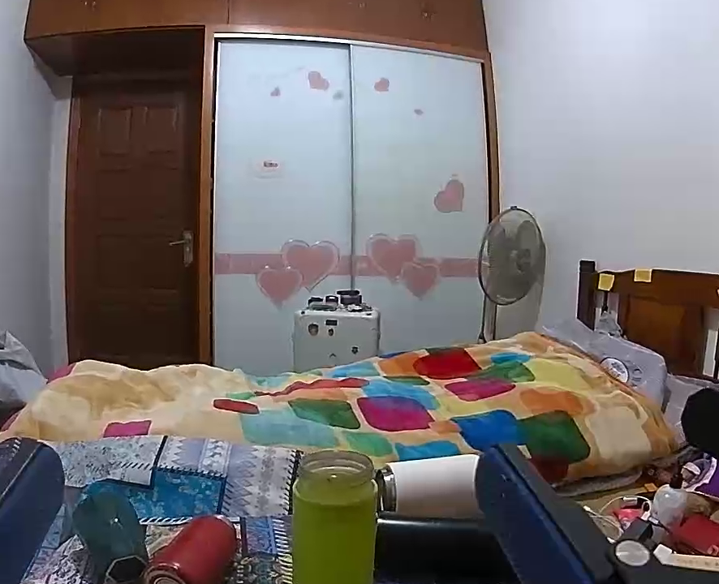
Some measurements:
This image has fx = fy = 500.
Input: Which object lies further away from the lens, the teal cup at [107, 530] or the wardrobe at [351, 186]? Tell me briefly.
Output: The wardrobe lies farther out.
Input: Give me the range from the camera to the white cup at [432, 483]. Tell me briefly.
Output: I'd estimate 0.56 meters.
Input: Camera-to-fan at [511, 256] range? Tell me briefly.
Output: Roughly 2.12 meters.
Input: Estimate the distance from the camera to pixel [238, 333]. Tell me briefly.
Output: About 2.41 meters from the camera.
Input: Estimate depth: the black cup at [432, 548]. Tell me briefly.
Output: 0.45 meters.
Input: quick q: the bed at [351, 414] farther from cam than the red cup at [188, 564]? (Y/N)
Output: Y
